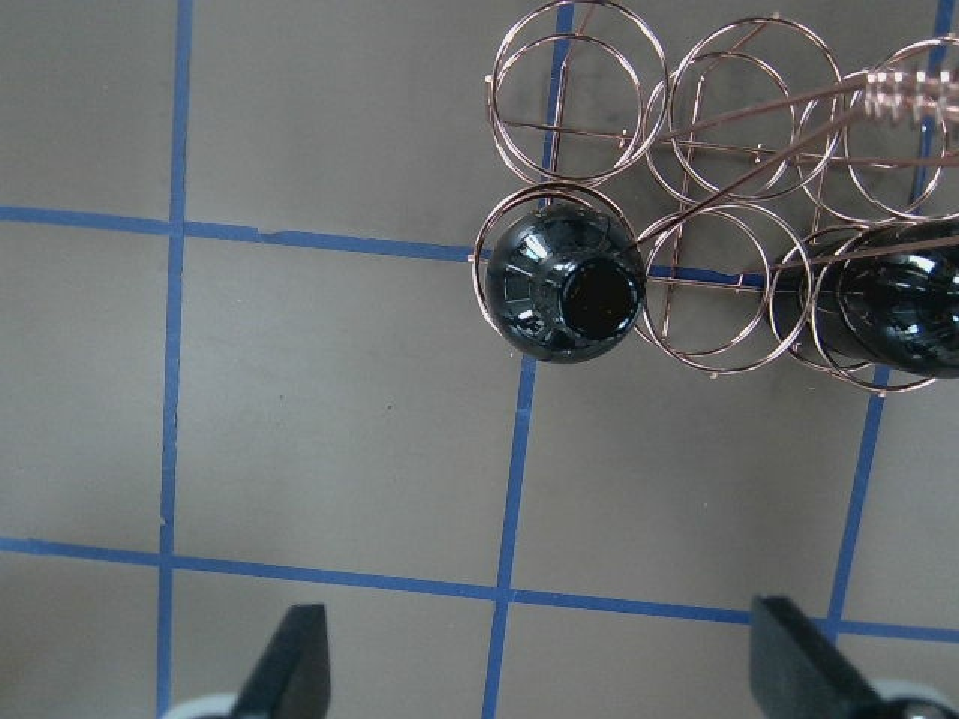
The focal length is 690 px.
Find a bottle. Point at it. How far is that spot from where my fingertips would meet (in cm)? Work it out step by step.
Where the fingertips would meet: pixel (535, 615), depth ≈ 16.0 cm
Bottle: pixel (564, 270), depth ≈ 21.9 cm
Ahead = object depth − fingertip depth = 21.9 − 16.0 = 5.9 cm
Right of the fingertips ≈ 1.3 cm
Down from the fingertips ≈ -8.7 cm
Distance = √(ahead² + right² + down²) = √(5.9² + 1.3² + (-8.7)²) = 10.6 cm
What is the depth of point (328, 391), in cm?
48.0
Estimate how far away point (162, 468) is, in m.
0.491
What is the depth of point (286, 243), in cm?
46.4
